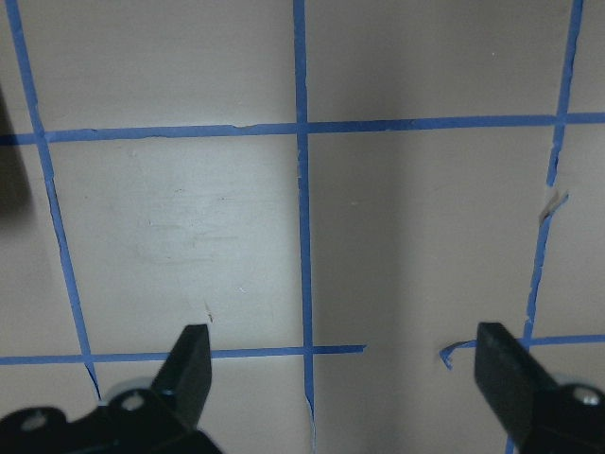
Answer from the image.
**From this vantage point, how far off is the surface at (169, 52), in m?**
0.385 meters

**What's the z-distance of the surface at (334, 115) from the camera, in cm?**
40.5 centimeters

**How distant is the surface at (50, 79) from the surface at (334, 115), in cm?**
25.4 centimeters

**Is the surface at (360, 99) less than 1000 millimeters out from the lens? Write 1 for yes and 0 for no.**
1

